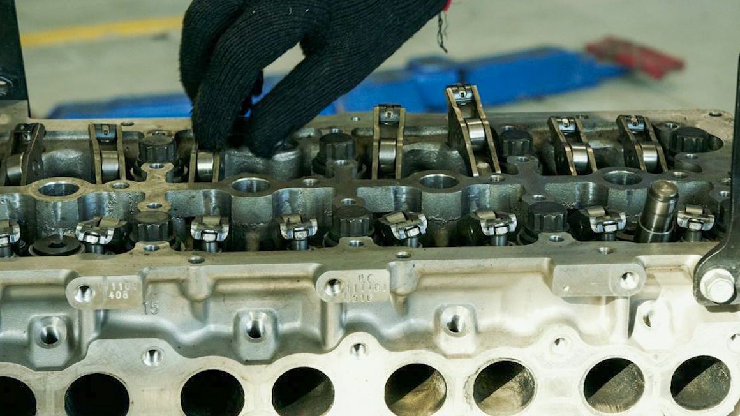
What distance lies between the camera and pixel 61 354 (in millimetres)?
1219

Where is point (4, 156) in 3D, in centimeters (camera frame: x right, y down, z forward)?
(-43, -6, 149)

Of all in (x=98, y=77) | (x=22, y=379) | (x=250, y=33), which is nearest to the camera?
(x=22, y=379)

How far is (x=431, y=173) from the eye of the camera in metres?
1.40

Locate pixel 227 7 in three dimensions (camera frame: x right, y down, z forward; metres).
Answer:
(-0.17, -0.23, 1.46)

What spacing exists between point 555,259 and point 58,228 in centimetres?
52

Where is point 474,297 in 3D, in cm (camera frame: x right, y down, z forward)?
(10, 9, 123)

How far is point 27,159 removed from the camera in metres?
1.43

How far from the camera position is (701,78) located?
199 inches

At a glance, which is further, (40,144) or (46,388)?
(40,144)

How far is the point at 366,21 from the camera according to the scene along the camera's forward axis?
1.53 meters

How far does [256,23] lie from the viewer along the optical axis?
56.4 inches

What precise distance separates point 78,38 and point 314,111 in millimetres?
4276

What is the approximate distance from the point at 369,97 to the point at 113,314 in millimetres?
2031

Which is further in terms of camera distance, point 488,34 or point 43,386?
point 488,34

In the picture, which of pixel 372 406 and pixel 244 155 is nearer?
pixel 372 406

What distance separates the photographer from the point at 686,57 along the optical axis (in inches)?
209

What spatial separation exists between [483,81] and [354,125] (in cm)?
290

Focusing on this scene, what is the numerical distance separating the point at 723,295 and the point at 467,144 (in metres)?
0.40

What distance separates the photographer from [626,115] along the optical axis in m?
1.57

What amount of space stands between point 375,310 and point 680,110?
593 mm

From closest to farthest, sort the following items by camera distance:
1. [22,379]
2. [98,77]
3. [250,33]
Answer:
[22,379] < [250,33] < [98,77]

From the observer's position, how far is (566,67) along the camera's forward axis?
4646 mm
